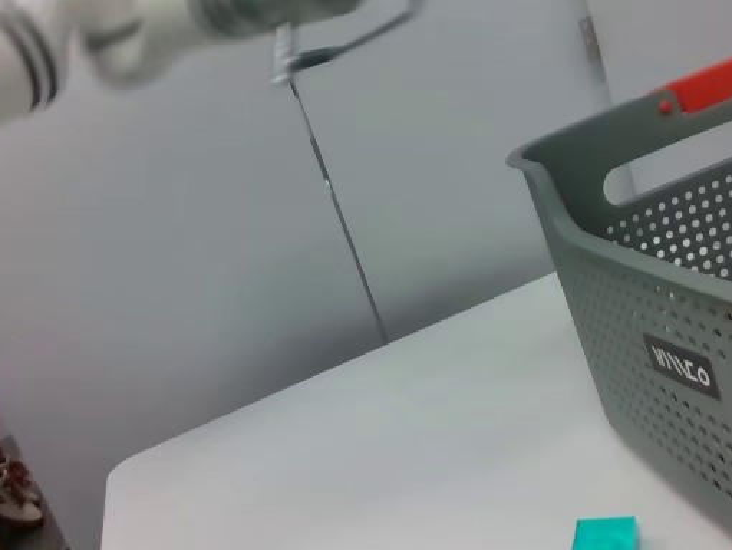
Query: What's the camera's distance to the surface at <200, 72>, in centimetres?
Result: I'd estimate 85.1 centimetres.
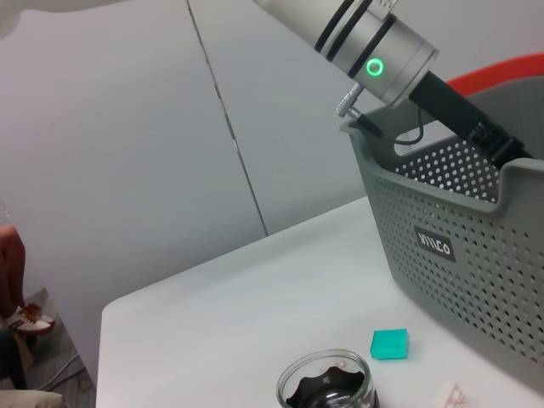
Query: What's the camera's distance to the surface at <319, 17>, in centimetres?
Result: I'd estimate 43.5 centimetres.
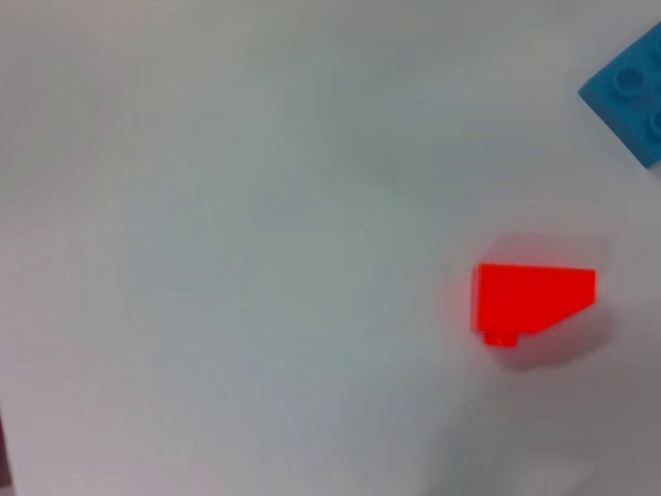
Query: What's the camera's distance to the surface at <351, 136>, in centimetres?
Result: I'd estimate 20.0 centimetres.
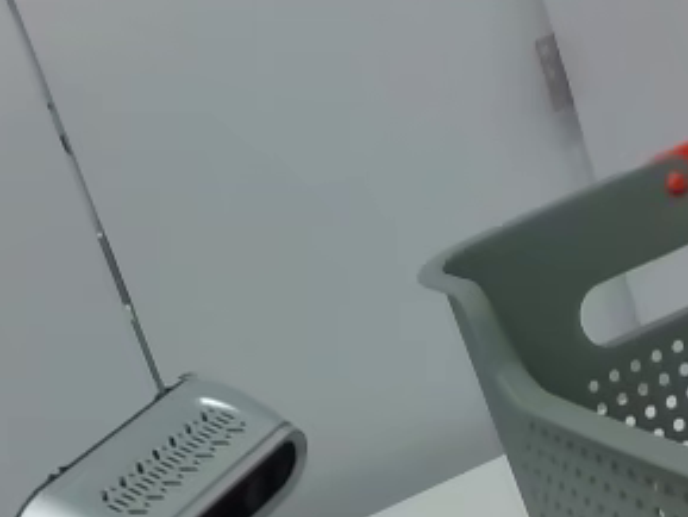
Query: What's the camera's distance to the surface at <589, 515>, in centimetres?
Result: I'd estimate 48.8 centimetres.
